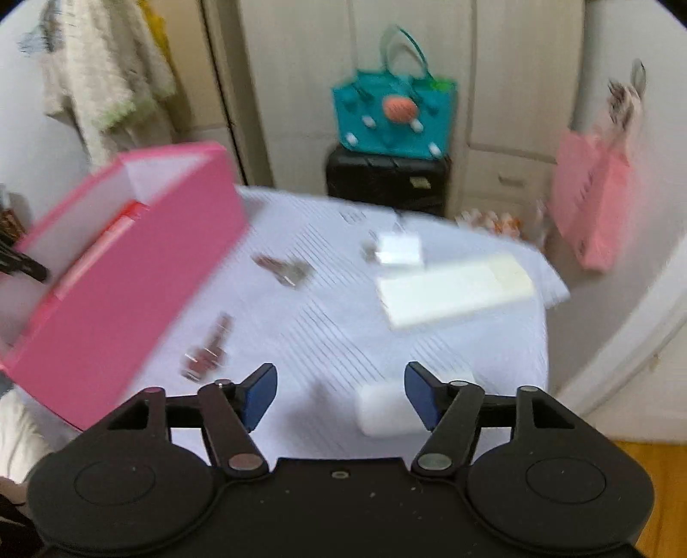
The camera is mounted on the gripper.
How far is point (x=122, y=275) to point (x=110, y=421), in mm? No need to be exact. Approximately 188 mm
What's the depth of point (x=176, y=388) in this frame, in mm? No need to be exact. Approximately 228 mm
From where this photo was taken, how far away is point (x=474, y=68), in mm? No need to be exact. Approximately 708 mm
Depth of point (x=178, y=373) from the viewer, in mm? No need to be exact. Approximately 238 mm
which of point (x=227, y=291) and point (x=343, y=197) does the camera see from farther away Point (x=343, y=197)
